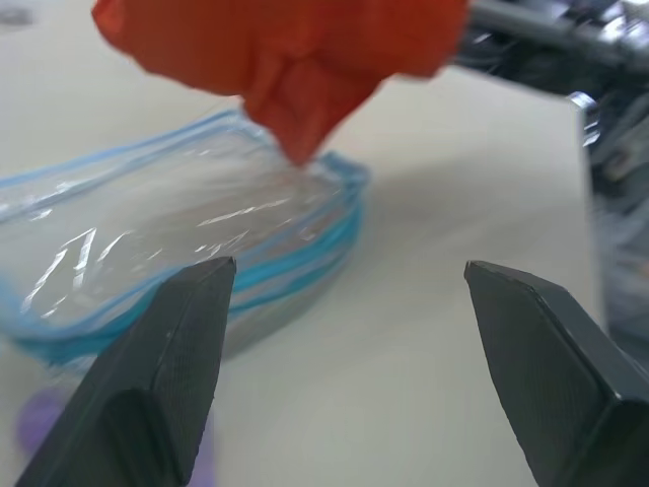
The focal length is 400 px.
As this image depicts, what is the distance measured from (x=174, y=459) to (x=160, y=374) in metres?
0.02

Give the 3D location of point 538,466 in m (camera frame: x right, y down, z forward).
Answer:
(0.037, 0.038, 0.069)

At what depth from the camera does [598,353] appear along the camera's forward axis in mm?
60

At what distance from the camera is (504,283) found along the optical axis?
82 mm

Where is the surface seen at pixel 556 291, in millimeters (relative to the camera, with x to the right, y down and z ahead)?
(43, 9, 73)

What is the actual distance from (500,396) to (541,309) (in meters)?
0.02

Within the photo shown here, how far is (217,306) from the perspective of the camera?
87mm

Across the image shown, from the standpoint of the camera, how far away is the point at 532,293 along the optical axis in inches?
2.87

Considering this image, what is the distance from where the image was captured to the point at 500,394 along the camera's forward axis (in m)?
0.08

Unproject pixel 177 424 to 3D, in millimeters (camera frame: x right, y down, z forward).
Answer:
(-23, 29, 63)

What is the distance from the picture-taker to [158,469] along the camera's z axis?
0.208ft

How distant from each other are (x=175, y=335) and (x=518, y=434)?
0.214ft

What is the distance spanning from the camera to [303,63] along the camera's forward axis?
19.8 centimetres

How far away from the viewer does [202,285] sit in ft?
0.26

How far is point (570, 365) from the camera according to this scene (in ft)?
0.20
